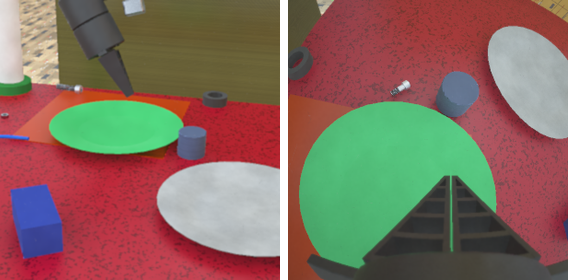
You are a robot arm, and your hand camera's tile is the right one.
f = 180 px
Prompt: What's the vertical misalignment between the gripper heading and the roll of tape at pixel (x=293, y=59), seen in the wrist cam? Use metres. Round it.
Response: up 0.13 metres

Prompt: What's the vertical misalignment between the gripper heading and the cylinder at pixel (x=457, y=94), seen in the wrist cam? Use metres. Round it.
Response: up 0.06 metres

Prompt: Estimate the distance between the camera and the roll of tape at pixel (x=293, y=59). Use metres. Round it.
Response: around 0.19 metres

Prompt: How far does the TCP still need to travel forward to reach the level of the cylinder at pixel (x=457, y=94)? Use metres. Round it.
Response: around 0.09 metres

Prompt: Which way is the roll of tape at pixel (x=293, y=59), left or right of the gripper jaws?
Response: left

